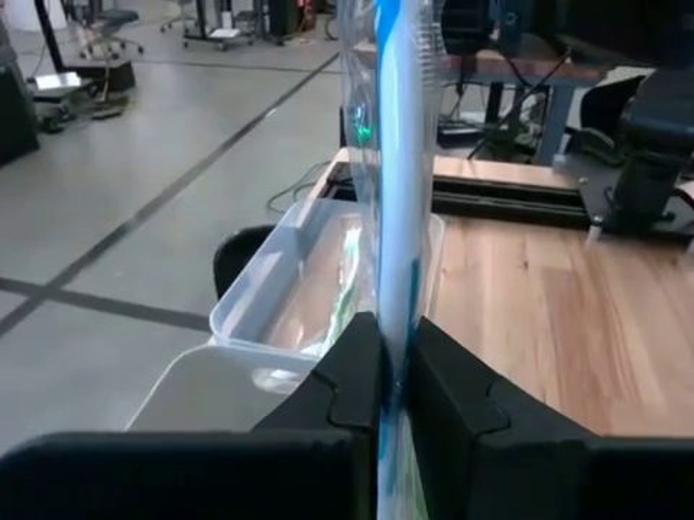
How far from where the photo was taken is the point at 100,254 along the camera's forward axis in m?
2.124

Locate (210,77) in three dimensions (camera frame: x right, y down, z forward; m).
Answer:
(-1.400, -1.876, 4.803)

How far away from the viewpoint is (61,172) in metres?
2.866

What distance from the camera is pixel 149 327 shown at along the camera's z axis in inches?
67.50

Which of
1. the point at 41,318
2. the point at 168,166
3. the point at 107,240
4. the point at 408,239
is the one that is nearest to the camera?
the point at 408,239

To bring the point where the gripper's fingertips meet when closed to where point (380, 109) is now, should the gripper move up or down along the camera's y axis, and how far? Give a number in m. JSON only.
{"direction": "up", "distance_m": 0.046}

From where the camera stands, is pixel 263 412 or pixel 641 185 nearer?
pixel 263 412

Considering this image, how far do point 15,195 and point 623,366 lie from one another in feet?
10.107

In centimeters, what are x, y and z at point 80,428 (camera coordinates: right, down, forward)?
(-77.0, 48.6, 134.0)

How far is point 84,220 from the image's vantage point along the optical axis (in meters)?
2.397

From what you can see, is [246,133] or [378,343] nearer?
[378,343]

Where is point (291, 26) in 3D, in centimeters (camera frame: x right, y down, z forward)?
(-67.9, -285.5, 572.0)

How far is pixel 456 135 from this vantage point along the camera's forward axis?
2.717 m

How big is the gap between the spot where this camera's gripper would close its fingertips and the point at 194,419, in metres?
0.227

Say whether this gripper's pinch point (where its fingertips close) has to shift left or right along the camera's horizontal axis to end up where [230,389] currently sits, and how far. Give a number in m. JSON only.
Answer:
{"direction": "left", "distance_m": 0.084}

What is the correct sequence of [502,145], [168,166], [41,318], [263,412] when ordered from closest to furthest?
[263,412]
[41,318]
[502,145]
[168,166]

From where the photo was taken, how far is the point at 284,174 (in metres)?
2.854

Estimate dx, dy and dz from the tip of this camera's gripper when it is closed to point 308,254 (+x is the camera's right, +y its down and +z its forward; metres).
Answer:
(-0.050, -0.025, 0.370)

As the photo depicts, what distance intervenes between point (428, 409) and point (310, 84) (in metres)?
4.782

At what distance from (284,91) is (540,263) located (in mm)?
4217

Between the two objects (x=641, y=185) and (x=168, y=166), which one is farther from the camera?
(x=168, y=166)

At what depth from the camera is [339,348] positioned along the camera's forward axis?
0.283 feet

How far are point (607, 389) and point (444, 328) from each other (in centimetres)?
13.5

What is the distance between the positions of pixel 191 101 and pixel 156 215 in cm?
204.8

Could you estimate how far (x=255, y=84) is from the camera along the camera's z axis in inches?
181.34

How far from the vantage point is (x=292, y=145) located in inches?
127.25

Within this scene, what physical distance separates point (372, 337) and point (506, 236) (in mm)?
489
